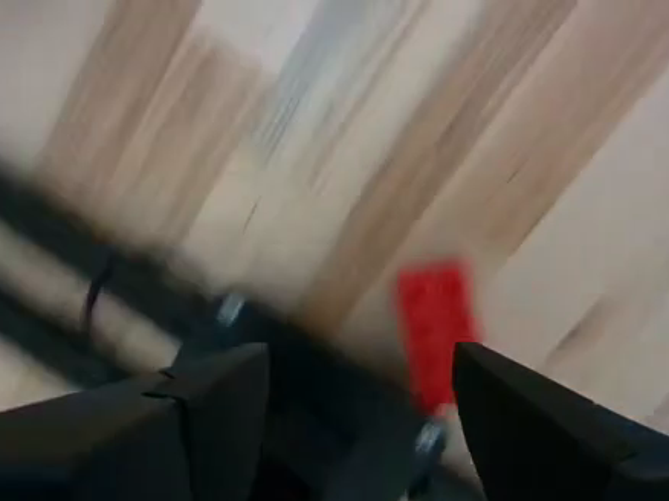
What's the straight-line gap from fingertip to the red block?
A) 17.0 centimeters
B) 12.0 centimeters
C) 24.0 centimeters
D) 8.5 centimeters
B) 12.0 centimeters
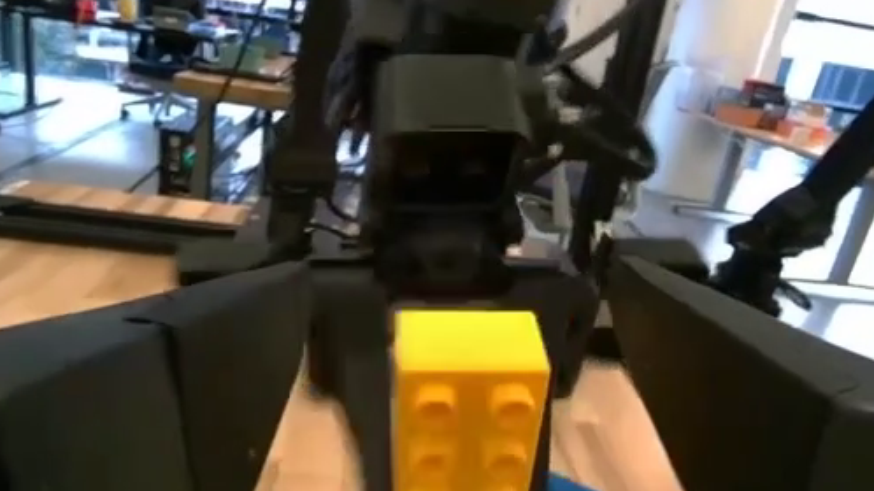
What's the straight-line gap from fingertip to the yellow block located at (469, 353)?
1.3 centimeters
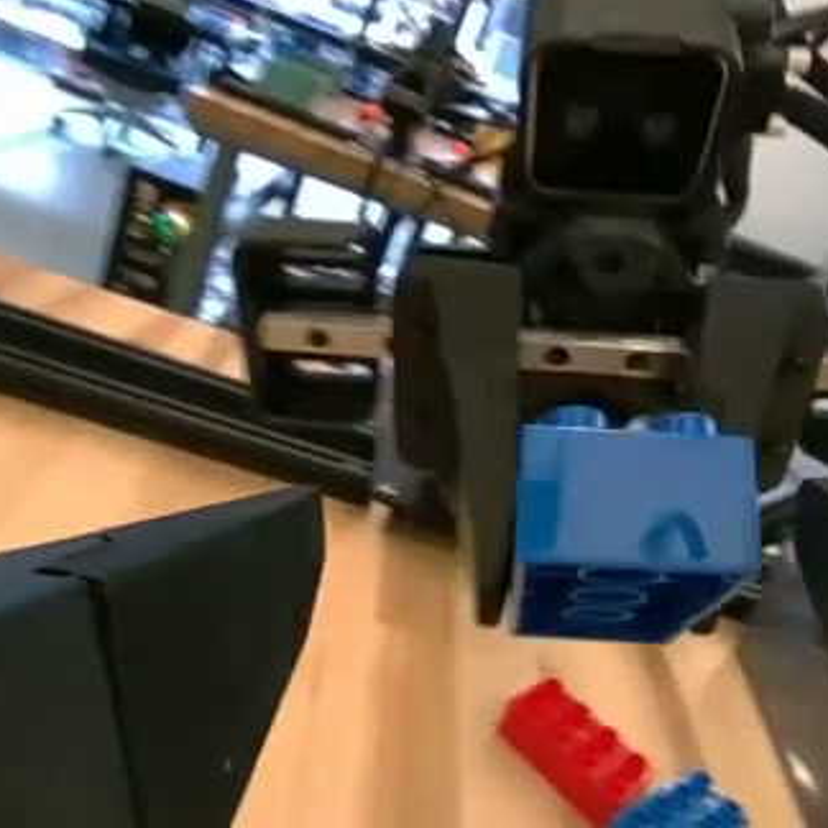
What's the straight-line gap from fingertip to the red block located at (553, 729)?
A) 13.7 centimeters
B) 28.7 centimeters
B) 28.7 centimeters
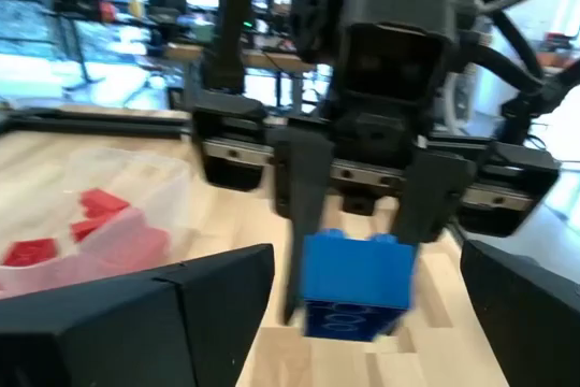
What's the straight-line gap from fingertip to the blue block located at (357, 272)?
1.0 centimeters
